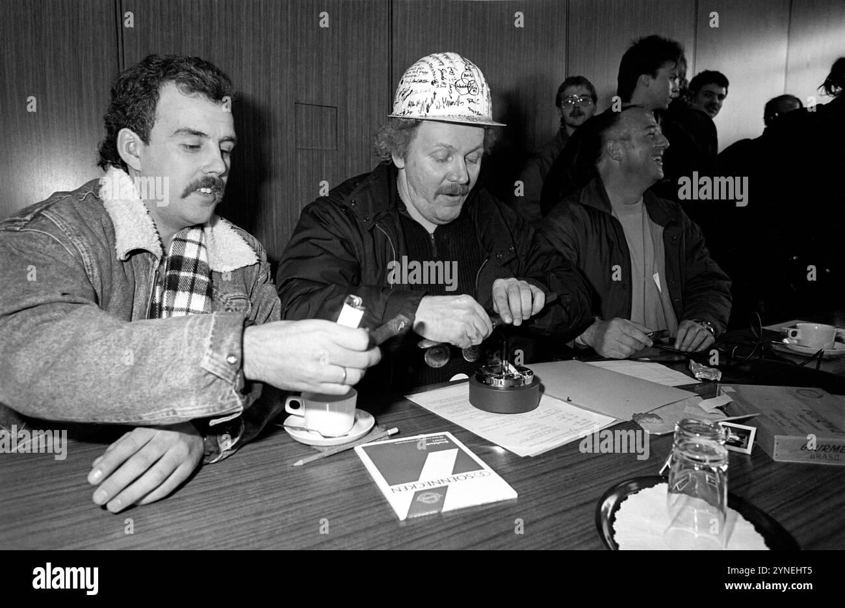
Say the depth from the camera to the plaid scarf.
1169mm
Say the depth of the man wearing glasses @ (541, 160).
2566mm
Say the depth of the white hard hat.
1422mm
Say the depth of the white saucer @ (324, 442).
936mm
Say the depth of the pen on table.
934mm
